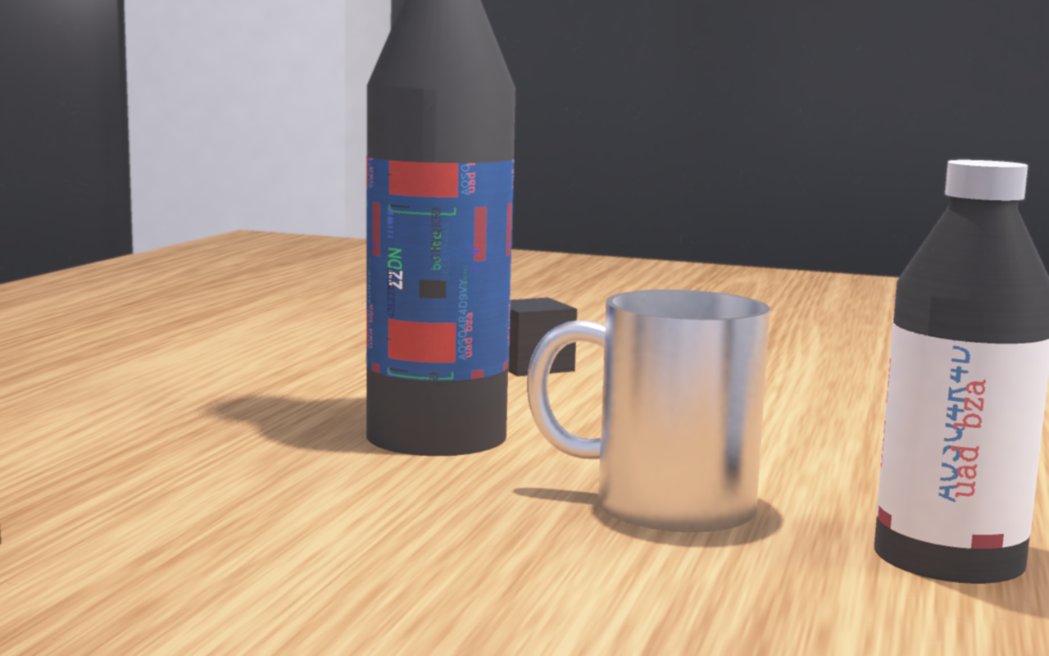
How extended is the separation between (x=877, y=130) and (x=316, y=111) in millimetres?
1961

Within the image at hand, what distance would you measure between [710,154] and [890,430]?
3474mm

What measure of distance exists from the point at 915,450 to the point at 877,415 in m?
0.253

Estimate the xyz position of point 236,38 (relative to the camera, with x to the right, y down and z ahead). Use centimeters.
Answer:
(-66.6, -66.9, 302.1)

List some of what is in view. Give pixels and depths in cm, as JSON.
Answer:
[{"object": "mug", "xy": [669, 406], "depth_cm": 56.4}]

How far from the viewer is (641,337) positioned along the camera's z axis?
0.564 m

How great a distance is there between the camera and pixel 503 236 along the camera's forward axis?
2.197 feet

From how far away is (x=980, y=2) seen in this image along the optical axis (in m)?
4.174

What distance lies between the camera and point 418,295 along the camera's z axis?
25.80 inches

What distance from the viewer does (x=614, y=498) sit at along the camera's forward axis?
23.17 inches

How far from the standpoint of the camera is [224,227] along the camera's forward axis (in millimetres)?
3124

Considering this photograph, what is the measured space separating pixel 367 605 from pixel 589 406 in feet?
1.012

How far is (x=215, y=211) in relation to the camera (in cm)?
312.3

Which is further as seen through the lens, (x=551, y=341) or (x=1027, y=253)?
(x=551, y=341)

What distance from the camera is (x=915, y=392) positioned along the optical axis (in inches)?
20.60

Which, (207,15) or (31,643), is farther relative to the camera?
(207,15)

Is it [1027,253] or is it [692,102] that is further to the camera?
[692,102]

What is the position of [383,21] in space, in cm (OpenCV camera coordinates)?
(-33.8, -73.3, 312.9)
